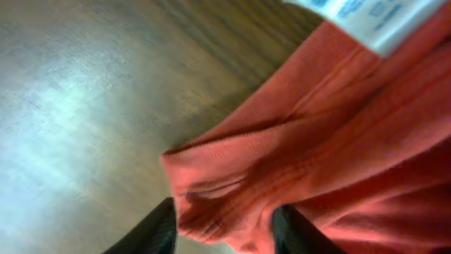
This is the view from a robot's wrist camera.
The arm brings its fingertips to the white care label by translating the gripper 5 cm right, 7 cm up and 0 cm forward.
